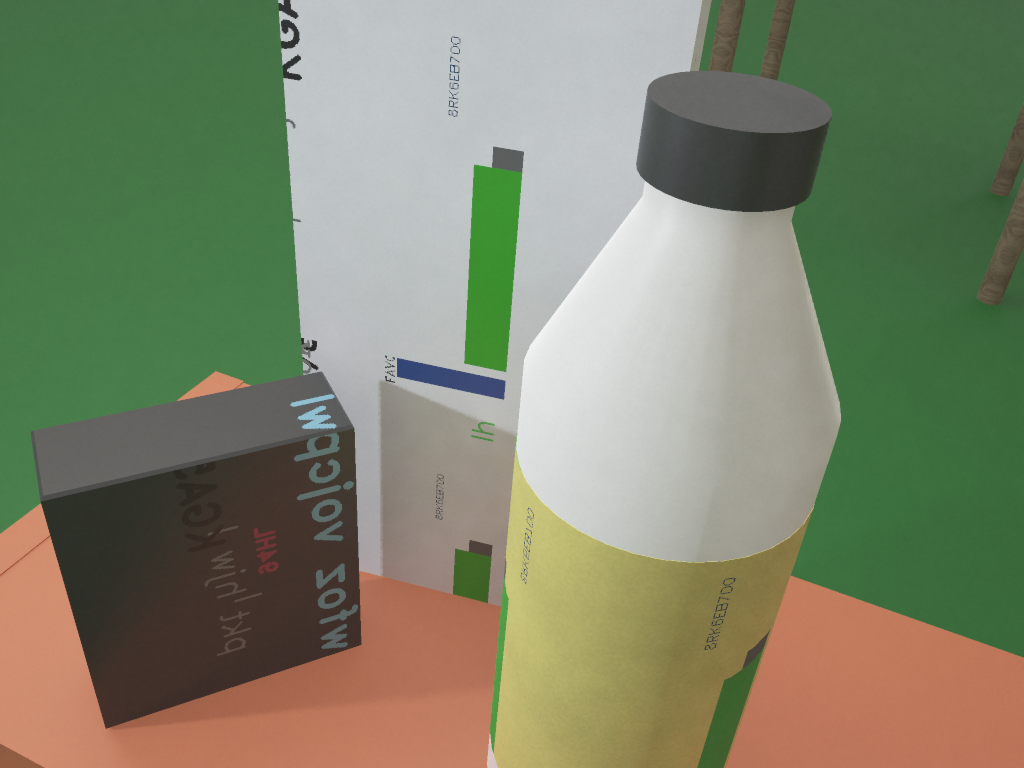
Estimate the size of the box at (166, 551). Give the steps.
Actual size: about 7.3 cm
Edges: (63, 581), (356, 497)
Size in pixels = sqrt((356 - 63)^2 + (581 - 497)^2) = 305 px
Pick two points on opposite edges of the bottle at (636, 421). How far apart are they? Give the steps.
Actual size: about 5.9 cm
Edges: (519, 411), (835, 440)
Size in pixels = sqrt((835 - 519)^2 + (440 - 411)^2) = 317 px
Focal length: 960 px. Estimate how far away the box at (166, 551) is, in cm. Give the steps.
Depth = focal length * actual size / size in pixels = 960 * 7.3 / 305 = 23.0 cm
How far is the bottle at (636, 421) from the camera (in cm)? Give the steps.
Depth = focal length * actual size / size in pixels = 960 * 5.9 / 317 = 17.9 cm
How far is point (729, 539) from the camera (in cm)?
17.2
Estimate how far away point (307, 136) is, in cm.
23.2
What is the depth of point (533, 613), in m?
0.202
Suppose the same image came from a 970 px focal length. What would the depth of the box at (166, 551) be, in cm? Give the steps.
Depth = focal length * actual size / size in pixels = 970 * 7.3 / 305 = 23.2 cm
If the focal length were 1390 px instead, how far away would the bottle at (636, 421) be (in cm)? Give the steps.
Depth = focal length * actual size / size in pixels = 1390 * 5.9 / 317 = 25.9 cm
